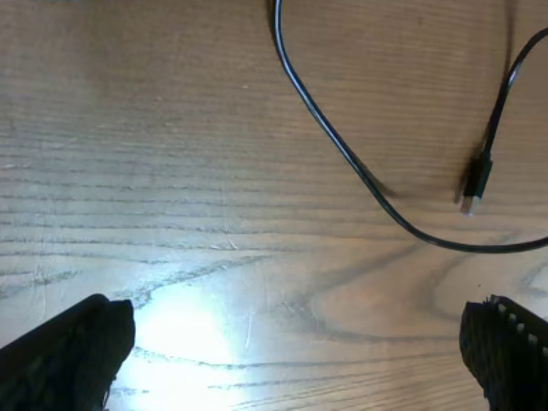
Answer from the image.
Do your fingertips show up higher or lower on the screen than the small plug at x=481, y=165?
lower

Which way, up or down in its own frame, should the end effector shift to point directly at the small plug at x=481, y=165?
down

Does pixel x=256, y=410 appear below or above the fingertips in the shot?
below

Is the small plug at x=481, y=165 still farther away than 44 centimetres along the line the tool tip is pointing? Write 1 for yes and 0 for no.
0

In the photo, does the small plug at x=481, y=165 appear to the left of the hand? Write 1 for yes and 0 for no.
0

